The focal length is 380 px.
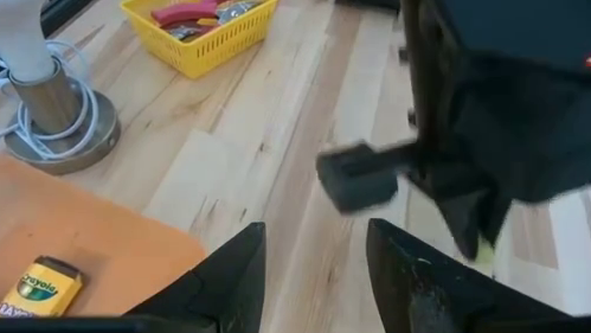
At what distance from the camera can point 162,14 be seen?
1.454 ft

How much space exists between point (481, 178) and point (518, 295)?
16.8 cm

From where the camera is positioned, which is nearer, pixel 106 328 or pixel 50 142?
pixel 106 328

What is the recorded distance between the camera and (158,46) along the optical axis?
1.413ft

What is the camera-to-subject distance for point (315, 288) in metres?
0.303

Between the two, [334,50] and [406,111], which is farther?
[334,50]

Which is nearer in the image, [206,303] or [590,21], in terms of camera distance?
[206,303]

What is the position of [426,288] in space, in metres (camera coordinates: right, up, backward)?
(0.024, -0.023, -0.071)

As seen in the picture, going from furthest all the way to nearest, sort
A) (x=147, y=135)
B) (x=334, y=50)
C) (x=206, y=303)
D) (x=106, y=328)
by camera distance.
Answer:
1. (x=334, y=50)
2. (x=147, y=135)
3. (x=206, y=303)
4. (x=106, y=328)

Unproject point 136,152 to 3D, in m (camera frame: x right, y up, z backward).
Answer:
(-0.155, 0.014, -0.370)

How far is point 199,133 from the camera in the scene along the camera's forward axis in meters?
0.393

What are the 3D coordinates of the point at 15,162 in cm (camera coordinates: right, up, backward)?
(-20.1, 0.3, -26.8)

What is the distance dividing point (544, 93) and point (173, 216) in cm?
28.0

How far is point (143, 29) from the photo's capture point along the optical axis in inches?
16.56

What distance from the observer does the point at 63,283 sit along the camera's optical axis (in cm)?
26.5

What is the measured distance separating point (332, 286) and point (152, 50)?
0.342 meters

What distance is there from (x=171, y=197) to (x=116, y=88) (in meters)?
0.167

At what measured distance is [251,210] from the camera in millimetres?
342

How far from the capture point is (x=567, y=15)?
0.403ft

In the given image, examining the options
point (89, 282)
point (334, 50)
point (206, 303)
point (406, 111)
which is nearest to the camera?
point (206, 303)

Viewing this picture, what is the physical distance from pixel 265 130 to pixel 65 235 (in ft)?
0.678

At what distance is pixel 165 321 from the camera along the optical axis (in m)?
0.037

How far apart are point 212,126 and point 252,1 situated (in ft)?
0.597
